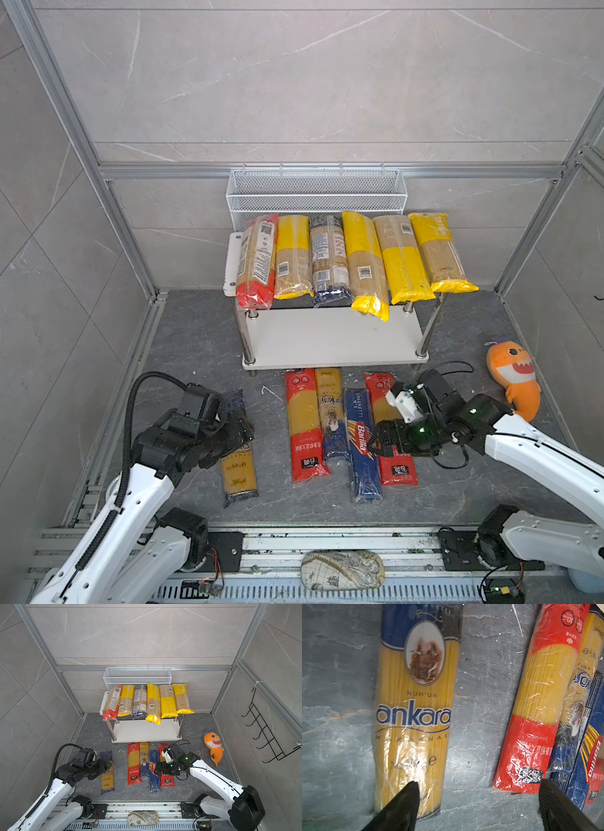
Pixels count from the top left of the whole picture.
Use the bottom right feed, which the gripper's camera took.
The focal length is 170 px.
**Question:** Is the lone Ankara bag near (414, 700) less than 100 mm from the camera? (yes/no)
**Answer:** No.

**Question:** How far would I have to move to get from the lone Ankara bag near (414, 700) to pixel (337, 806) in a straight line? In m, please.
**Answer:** I'd say 0.133 m.

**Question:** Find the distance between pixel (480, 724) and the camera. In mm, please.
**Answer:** Close to 230 mm.

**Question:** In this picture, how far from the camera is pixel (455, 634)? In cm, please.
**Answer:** Depth: 16.8 cm.

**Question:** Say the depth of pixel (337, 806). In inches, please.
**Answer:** Roughly 8.0 in.

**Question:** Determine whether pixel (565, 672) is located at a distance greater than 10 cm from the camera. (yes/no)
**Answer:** Yes.

